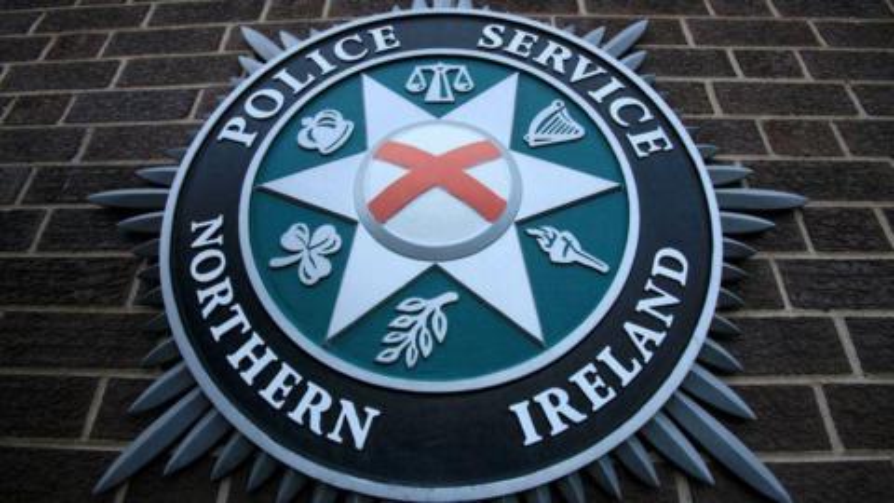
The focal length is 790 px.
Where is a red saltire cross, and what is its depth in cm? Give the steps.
Position in the image: (436, 177)
Edge pixels: (369, 203), (501, 198)
Apparent span = √((501 - 369)² + (203 - 198)²) = 132 px
Actual span ≈ 17.7 cm
Depth = focal length · actual span / apparent span = 790 · 17.7 / 132 = 105.9 cm
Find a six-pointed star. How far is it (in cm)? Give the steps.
Position in the image: (474, 269)
Edge pixels: (261, 187), (615, 187)
Apparent span = 615 - 261 = 354 px
Actual span ≈ 46.5 cm
Depth = focal length · actual span / apparent span = 790 · 46.5 / 354 = 103.8 cm
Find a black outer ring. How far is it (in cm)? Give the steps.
Position in the image: (451, 416)
Edge pixels: (168, 308), (712, 300)
Apparent span = √((712 - 168)² + (308 - 300)²) = 544 px
Actual span ≈ 63.7 cm
Depth = focal length · actual span / apparent span = 790 · 63.7 / 544 = 92.5 cm
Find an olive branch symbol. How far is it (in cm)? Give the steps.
Position in the image: (416, 328)
Edge pixels: (384, 364), (449, 293)
Apparent span = √((449 - 384)² + (364 - 293)²) = 96 px
Actual span ≈ 11.7 cm
Depth = focal length · actual span / apparent span = 790 · 11.7 / 96 = 96.3 cm
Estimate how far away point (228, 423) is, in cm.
93.6
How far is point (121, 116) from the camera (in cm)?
123.4
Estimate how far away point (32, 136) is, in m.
1.23
